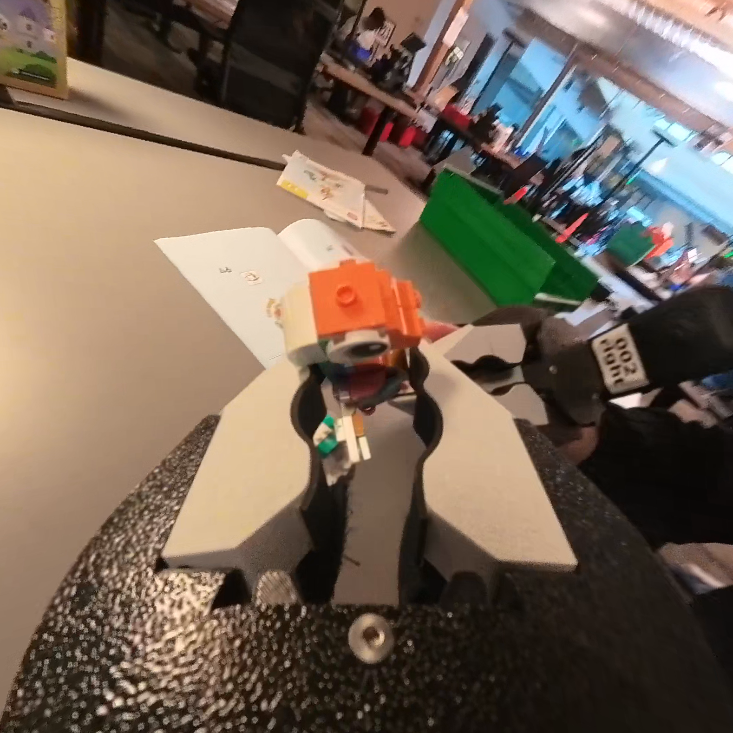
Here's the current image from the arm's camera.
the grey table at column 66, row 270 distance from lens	0.240m.
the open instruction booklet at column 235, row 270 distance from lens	0.319m.
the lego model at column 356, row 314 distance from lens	0.090m.
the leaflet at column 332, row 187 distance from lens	0.592m.
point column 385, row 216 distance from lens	0.646m.
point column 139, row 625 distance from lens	0.053m.
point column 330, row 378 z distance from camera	0.122m.
